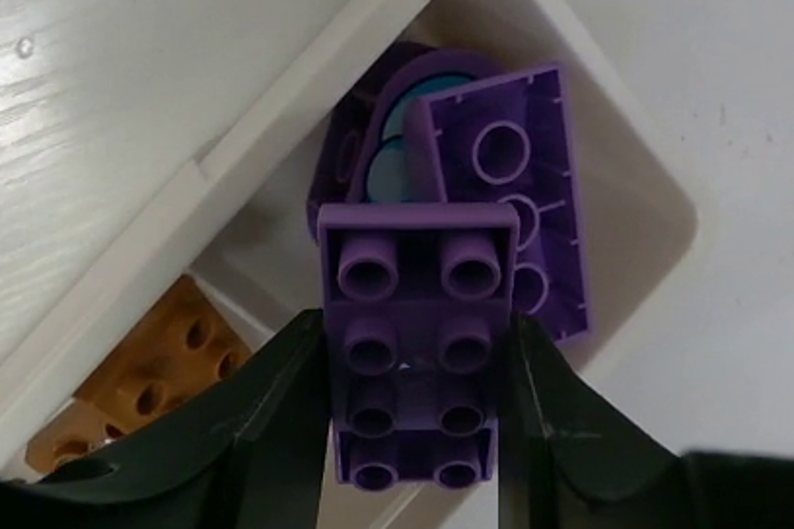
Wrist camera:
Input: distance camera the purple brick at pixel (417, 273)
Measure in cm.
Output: 12.7 cm
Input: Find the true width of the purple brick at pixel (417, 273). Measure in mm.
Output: 29 mm
